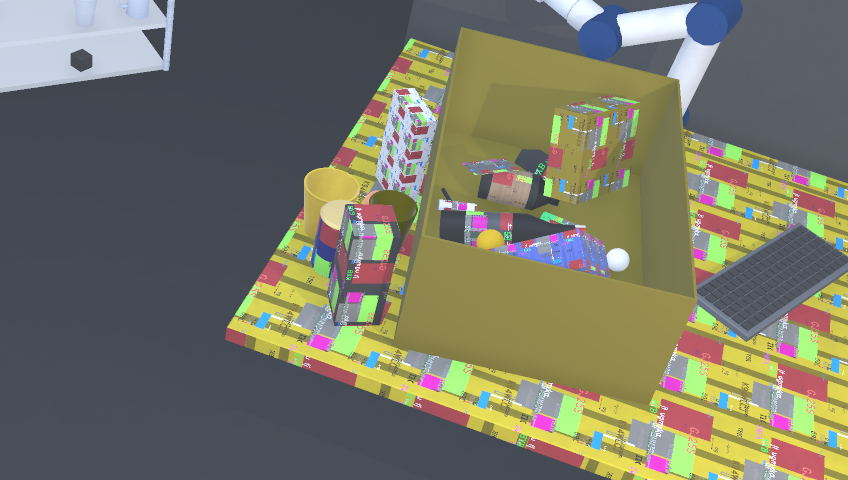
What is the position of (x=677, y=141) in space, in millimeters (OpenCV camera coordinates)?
(427, -166, 2108)

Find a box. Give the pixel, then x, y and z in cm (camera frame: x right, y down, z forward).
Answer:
(591, 148), at (28.2, -15.4, 211.0)

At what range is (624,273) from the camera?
212.8 cm

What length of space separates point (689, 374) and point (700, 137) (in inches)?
27.53

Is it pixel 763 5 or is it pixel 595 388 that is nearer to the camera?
pixel 595 388

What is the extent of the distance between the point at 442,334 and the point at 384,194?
0.955ft

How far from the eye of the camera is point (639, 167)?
2.350 metres

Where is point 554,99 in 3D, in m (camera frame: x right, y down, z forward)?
(0.238, -0.256, 2.279)

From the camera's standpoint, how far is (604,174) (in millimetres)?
2176

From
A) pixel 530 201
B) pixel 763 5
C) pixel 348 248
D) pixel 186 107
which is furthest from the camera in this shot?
pixel 186 107

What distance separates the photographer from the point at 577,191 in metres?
2.111

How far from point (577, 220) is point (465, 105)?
0.304m

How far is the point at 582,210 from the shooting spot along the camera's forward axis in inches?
88.25

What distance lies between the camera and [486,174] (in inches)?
85.24

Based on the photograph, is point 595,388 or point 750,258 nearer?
point 595,388

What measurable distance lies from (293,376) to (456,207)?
1.002m

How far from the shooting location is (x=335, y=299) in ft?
6.193

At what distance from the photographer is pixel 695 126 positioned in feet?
8.258
